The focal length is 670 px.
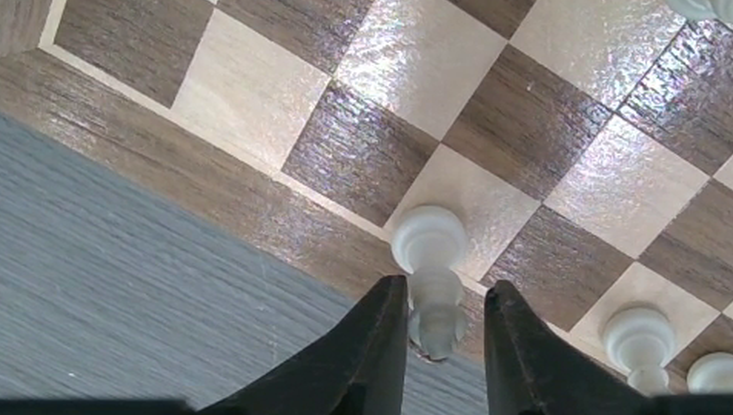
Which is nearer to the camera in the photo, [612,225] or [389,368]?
[389,368]

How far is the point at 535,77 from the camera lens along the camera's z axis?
152mm

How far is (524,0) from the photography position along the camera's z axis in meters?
0.14

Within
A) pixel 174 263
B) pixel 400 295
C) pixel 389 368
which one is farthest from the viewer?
pixel 174 263

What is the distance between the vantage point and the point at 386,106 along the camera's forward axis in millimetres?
162

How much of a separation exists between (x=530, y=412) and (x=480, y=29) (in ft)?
0.33

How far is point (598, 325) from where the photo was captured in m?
0.18

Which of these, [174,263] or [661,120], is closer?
[661,120]

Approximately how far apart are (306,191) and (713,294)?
0.11 metres

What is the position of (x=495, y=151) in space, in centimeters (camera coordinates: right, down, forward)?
(3.2, -1.4, 16.2)

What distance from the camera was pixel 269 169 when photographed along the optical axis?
0.580 ft

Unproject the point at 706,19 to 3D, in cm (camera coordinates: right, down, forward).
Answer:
(7.2, -4.0, 13.2)

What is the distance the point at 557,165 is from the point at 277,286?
107 millimetres

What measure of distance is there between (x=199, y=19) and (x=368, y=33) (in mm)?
40

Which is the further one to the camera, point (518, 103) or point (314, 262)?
point (314, 262)

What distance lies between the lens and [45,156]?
0.716ft

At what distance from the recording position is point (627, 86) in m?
0.15

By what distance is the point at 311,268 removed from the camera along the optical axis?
18.9 centimetres

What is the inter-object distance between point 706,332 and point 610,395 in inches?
4.71

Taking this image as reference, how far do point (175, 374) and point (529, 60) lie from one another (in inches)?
6.90

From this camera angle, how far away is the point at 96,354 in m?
0.26

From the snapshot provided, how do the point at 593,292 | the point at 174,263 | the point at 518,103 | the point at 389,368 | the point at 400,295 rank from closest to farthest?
the point at 389,368
the point at 400,295
the point at 518,103
the point at 593,292
the point at 174,263

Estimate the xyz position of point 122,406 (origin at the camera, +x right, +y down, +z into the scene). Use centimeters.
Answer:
(-1.2, 1.0, 3.6)
